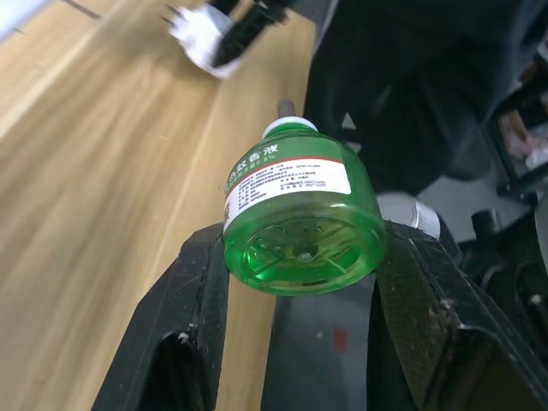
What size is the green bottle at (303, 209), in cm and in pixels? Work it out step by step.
Actual size ≈ 5.6 cm
Edge pixels: (303, 119), (303, 294)
Size in pixels = 294 - 119 = 175 px
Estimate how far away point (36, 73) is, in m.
0.305
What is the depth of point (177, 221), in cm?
29.1
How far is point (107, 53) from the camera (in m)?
0.354
